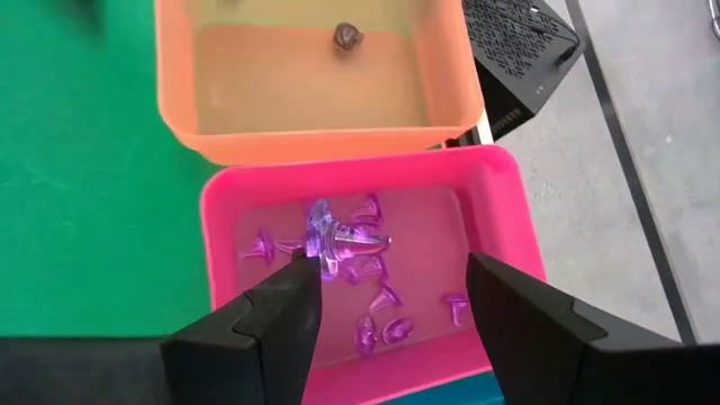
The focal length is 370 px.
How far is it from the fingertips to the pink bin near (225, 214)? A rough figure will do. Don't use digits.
Fourteen centimetres.

